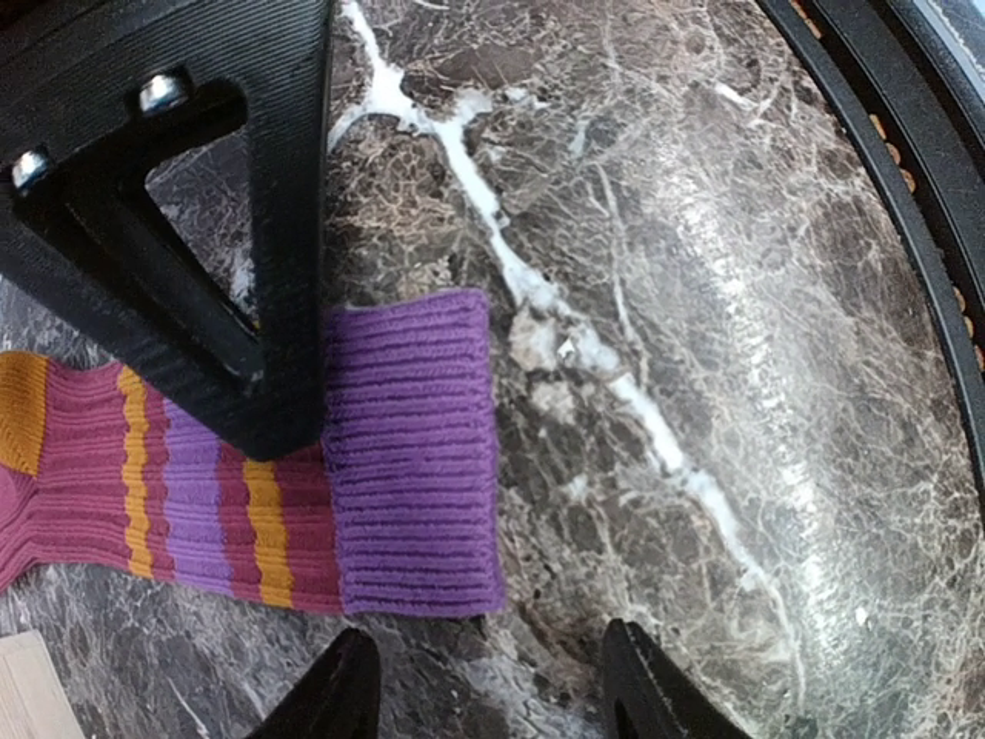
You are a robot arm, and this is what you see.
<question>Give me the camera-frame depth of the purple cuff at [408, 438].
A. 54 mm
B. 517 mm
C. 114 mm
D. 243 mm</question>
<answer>C</answer>
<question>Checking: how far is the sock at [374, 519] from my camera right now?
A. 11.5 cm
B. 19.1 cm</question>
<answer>A</answer>
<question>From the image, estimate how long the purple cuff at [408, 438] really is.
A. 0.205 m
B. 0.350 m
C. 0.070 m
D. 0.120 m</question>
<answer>C</answer>
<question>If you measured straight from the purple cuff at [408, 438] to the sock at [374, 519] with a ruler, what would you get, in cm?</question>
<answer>2.1 cm</answer>
